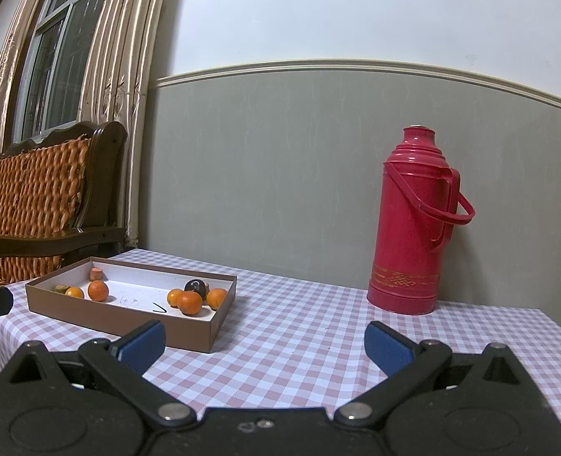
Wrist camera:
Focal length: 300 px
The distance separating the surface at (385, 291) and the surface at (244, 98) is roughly 61.5 cm.
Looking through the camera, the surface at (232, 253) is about 84.6 cm away.
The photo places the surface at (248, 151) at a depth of 80.9 cm.
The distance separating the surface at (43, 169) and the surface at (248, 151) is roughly 76.5 cm.
